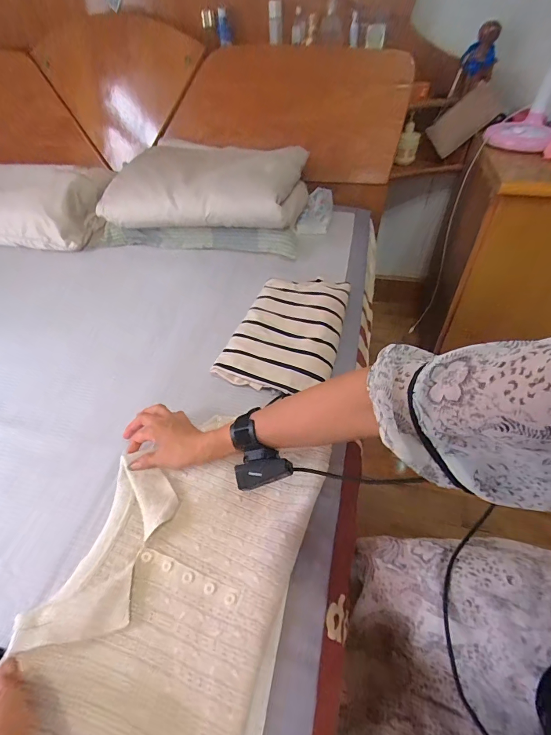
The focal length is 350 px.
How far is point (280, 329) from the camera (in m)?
0.702
